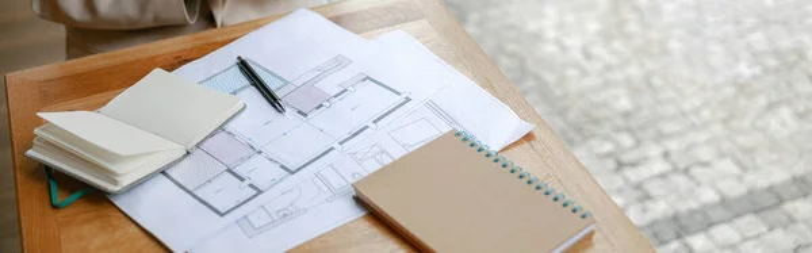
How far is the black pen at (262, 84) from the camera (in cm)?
93.9
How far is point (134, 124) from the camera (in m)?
0.849
